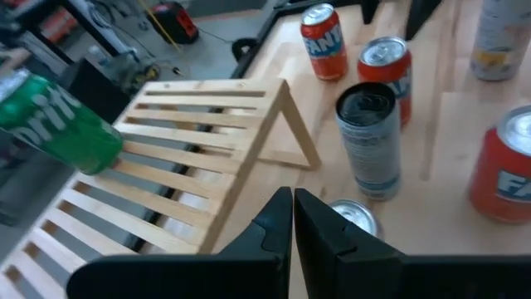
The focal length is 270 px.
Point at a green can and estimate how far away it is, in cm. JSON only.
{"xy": [45, 117], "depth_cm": 26.1}
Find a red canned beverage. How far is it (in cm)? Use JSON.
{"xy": [319, 26], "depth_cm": 42.3}
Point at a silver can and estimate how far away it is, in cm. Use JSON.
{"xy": [367, 115], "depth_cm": 24.0}
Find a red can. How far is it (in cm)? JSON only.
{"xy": [500, 181], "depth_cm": 23.1}
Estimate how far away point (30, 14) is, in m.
2.45
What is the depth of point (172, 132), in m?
0.32
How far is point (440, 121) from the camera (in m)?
0.38
